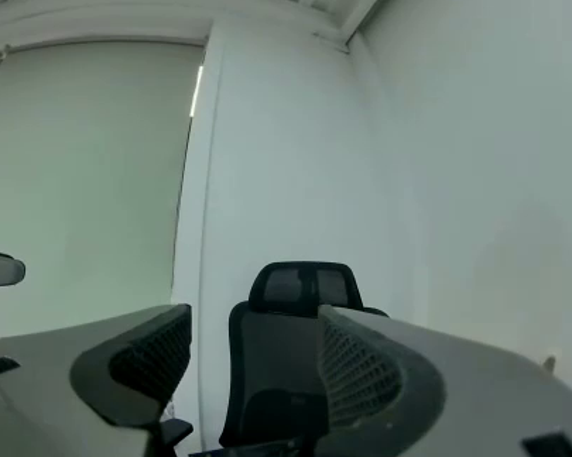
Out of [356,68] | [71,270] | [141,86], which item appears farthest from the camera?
[356,68]

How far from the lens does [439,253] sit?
3.358 feet

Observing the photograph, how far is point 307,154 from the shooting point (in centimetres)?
108.3

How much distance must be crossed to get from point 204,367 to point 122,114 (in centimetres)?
143.3

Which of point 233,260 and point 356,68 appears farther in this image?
point 356,68

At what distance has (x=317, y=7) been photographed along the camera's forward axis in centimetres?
125.8

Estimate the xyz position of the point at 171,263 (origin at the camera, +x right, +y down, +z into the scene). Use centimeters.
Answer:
(-59.4, 19.7, 102.7)

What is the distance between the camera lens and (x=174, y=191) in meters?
1.061

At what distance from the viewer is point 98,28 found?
778 millimetres

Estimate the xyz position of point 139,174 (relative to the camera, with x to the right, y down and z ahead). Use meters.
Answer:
(-0.811, -0.289, 0.985)

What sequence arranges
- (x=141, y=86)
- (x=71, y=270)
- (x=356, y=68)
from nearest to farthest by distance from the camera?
(x=71, y=270), (x=141, y=86), (x=356, y=68)

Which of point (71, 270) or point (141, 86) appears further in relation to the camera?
point (141, 86)

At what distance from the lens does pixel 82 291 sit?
813 mm

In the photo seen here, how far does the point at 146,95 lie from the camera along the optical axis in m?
1.014

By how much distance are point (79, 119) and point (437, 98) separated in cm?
213.6

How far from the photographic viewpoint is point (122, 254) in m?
0.922

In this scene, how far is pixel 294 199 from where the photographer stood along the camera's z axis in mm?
1008

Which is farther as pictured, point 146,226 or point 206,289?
point 146,226

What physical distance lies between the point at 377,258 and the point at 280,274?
2.068 ft

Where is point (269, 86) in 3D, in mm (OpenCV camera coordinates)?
(-76, -816, 1069)

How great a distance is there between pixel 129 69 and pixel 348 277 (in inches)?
69.92

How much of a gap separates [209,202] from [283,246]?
0.371 m

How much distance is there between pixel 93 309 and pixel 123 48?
1.786 m
